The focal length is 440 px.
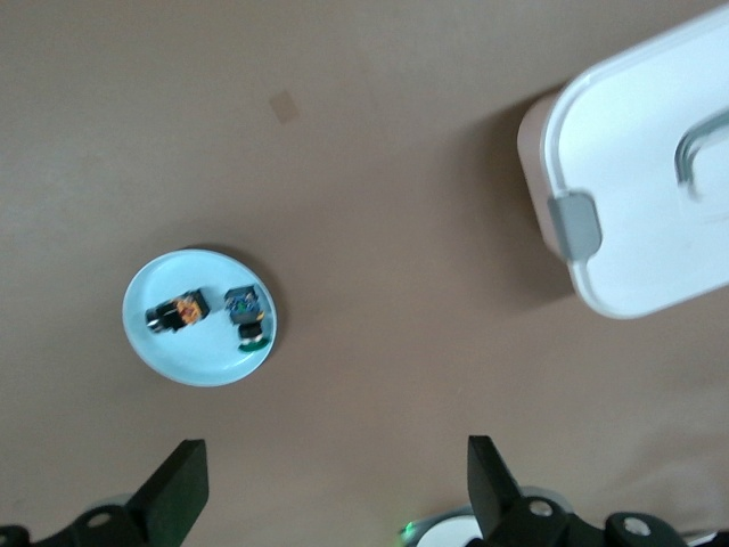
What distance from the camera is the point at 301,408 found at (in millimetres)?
619

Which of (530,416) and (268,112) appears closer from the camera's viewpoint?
(268,112)

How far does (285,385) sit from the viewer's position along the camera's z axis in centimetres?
60.5

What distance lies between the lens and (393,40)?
1.534 ft

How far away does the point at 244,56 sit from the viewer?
46.5 cm

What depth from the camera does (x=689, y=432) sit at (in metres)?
0.67

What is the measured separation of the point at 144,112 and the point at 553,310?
1.806 ft

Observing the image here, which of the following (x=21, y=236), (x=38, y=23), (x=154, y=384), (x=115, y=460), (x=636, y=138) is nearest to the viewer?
(x=636, y=138)

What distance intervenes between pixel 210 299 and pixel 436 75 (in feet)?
1.24

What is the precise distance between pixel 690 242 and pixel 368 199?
0.32 meters

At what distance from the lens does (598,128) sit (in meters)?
0.36

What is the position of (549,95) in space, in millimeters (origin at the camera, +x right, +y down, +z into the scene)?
(204, -206, 492)

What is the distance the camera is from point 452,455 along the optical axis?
66.1 centimetres

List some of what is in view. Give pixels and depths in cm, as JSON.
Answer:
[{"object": "light blue plate", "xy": [195, 357], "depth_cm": 58.3}, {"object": "small blue-and-green-topped switch", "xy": [245, 313], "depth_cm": 53.1}, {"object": "orange switch", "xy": [177, 313], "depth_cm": 52.8}, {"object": "white box", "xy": [649, 205], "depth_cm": 38.2}]

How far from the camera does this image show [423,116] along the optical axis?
1.624 feet

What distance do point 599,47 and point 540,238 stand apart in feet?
0.72

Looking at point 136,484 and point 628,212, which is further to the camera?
point 136,484

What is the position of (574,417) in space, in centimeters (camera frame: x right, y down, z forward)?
(30.5, 20.6, 64.8)
